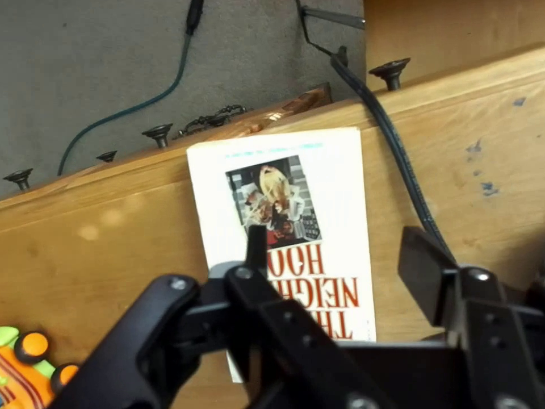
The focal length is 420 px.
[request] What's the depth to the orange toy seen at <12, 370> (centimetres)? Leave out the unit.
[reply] 34.4
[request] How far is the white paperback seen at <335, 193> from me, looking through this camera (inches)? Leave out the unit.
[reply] 9.9
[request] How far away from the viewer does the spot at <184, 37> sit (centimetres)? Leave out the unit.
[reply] 101.6
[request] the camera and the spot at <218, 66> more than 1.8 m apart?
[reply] Nope.
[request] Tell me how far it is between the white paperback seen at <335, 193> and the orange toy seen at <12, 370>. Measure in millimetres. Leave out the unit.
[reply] 311
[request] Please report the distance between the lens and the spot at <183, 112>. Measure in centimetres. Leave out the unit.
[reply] 108.2
